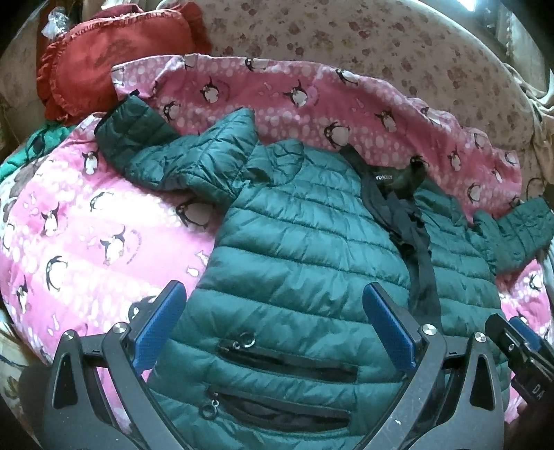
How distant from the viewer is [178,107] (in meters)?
0.38

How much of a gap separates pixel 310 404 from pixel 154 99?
0.53 metres

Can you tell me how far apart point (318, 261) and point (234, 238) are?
8.3 cm

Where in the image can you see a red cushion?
[104, 66]

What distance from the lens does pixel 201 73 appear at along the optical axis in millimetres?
342

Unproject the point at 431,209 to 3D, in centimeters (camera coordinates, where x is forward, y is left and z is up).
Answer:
(32.7, -30.0, 3.3)

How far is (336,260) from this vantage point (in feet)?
0.66

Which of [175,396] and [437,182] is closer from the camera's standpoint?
[175,396]

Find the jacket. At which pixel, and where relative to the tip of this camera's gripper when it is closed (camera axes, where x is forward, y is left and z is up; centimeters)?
(305,249), offset (7.5, -3.0, 1.3)

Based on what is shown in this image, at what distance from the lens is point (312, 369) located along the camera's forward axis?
137mm

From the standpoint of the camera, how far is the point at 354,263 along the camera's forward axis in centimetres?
20.1

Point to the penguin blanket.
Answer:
[87, 222]

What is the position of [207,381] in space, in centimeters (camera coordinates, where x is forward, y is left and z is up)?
(12.6, 5.0, -11.6)

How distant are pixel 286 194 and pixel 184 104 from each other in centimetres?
33.3

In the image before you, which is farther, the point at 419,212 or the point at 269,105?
the point at 269,105

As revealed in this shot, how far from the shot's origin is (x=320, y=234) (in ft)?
0.73

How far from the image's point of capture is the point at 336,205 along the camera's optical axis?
0.890 ft

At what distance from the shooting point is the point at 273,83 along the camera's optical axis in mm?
353

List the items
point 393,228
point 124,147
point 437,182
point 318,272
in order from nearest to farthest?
point 318,272
point 393,228
point 124,147
point 437,182

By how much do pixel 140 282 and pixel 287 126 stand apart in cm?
35.6
